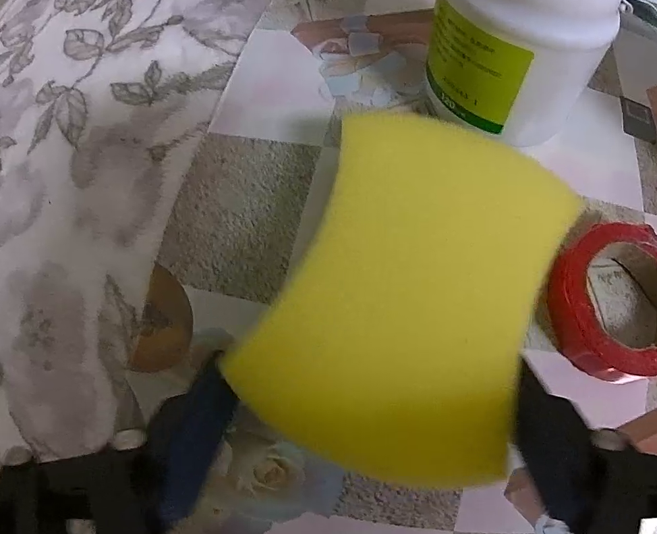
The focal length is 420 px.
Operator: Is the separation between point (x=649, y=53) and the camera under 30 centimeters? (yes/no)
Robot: Yes.
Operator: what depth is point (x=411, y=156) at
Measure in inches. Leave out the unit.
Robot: 4.7
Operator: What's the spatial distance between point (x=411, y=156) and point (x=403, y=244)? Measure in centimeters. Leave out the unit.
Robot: 3.1
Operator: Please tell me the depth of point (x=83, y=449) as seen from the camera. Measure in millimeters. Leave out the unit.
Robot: 124
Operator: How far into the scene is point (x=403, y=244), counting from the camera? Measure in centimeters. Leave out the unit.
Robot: 10.7
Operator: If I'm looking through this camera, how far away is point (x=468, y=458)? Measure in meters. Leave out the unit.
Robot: 0.091
